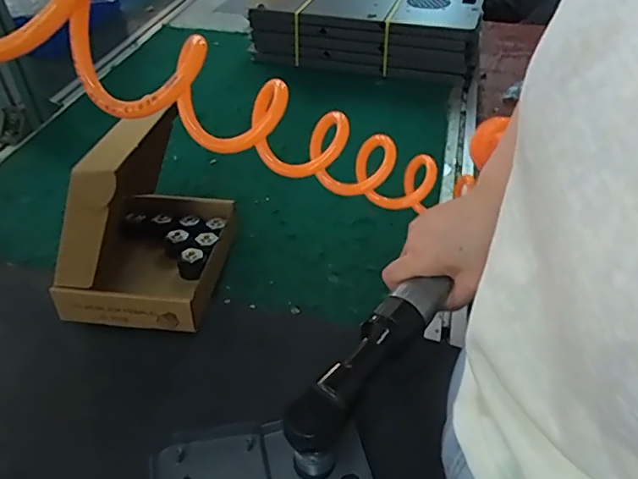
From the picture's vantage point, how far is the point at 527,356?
0.228 m

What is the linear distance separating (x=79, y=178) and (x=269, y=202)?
0.940ft

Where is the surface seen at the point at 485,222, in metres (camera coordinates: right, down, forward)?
(0.127, -0.013, 0.412)

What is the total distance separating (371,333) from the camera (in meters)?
0.395

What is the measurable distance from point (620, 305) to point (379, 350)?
253mm

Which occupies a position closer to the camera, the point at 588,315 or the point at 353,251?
the point at 588,315

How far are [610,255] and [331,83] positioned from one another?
783 mm

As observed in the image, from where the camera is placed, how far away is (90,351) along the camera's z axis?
0.495 m

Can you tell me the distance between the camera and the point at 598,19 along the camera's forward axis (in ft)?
0.620

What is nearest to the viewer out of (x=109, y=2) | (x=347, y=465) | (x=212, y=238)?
(x=347, y=465)

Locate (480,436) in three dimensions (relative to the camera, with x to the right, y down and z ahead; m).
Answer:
(0.082, 0.100, 0.275)

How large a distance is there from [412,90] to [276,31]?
255 mm

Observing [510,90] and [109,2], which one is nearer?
[510,90]

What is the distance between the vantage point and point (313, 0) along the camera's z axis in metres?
0.925

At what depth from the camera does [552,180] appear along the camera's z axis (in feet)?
0.629

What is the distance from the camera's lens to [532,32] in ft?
3.711

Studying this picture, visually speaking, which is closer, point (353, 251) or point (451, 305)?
point (451, 305)

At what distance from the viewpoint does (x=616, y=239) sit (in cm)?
15.5

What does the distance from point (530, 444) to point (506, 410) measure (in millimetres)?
18

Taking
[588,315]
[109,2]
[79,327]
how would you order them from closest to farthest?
[588,315]
[79,327]
[109,2]

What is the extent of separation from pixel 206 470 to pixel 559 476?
0.250m

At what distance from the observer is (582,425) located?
193 mm

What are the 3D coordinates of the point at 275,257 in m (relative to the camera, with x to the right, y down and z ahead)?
(-0.048, 0.020, 0.596)
